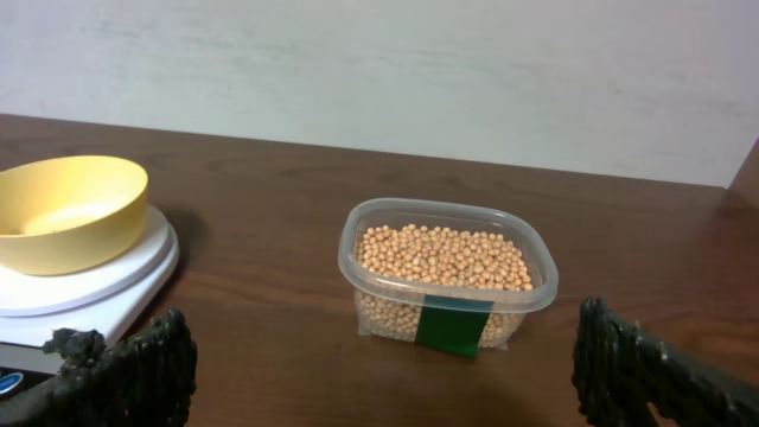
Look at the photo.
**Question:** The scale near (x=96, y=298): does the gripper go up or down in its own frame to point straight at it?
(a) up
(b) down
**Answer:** b

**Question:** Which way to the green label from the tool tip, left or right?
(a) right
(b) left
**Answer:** a

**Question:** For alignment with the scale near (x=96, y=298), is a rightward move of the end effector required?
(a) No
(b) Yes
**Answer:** a

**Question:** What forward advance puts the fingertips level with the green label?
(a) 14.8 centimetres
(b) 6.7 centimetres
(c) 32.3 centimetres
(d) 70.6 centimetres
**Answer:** a

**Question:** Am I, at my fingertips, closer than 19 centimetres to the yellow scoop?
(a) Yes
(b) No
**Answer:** b

